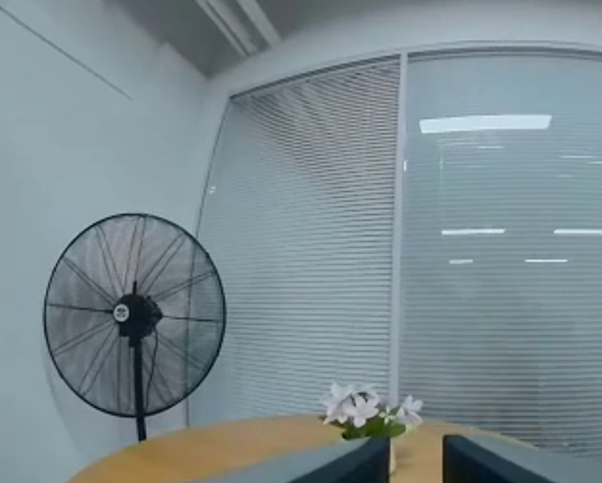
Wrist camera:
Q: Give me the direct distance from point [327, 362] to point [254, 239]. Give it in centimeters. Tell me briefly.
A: Just about 66.1 centimetres.
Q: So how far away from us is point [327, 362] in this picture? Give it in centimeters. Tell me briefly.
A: 107.9 centimetres from the camera.
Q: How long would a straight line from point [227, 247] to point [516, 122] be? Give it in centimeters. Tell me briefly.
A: 142.9 centimetres
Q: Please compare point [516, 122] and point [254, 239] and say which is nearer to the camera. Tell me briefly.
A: The closer one is point [516, 122].
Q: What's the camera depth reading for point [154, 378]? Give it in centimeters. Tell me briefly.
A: I'd estimate 117.0 centimetres.
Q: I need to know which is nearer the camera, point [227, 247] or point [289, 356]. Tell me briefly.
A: Point [289, 356] is closer.
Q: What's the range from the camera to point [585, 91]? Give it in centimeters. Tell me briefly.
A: 84.8 centimetres or so.
